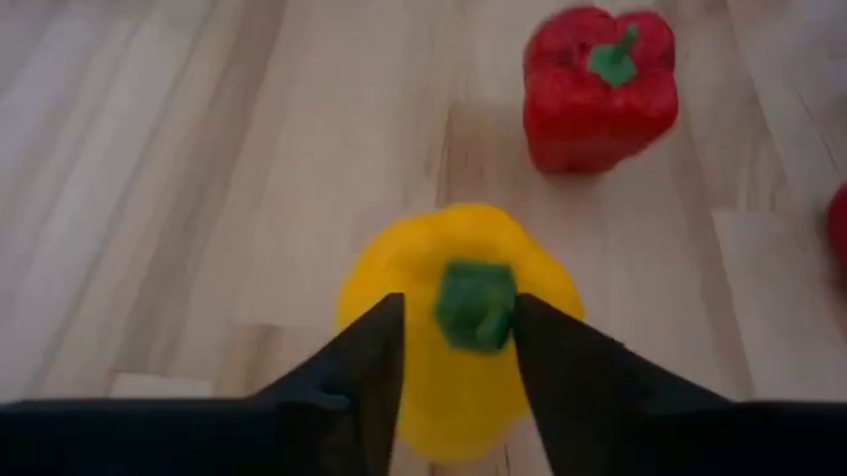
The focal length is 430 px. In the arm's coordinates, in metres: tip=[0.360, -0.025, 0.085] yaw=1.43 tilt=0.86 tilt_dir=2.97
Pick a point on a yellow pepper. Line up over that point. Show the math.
Yellow pepper: at (455, 329)
Spot straight below the gripper: (465, 316)
Gap right in the picture ≈ -0.003 m
Gap up in the picture ≈ -0.003 m
Picture right, in the arm's axes = (cos(yaw), sin(yaw)) = (cos(1.43), sin(1.43)) = (0.140, 0.990)
Picture up, in the arm's axes = (-sin(yaw), cos(yaw)) = (-0.990, 0.140)
Move = gap right * picture right + gap up * picture up = -0.003 * (0.140, 0.990) + (-0.003) * (-0.990, 0.140) = (0.003, -0.003) m
New position = tip + move = (0.360, -0.025) + (0.003, -0.003) = (0.363, -0.028) m
Length of the move = sqrt(0.003^2 + (-0.003)^2) = 0.004 m
Lined up before moving (within 0.02 m)? 0.004 < 0.02, so yes
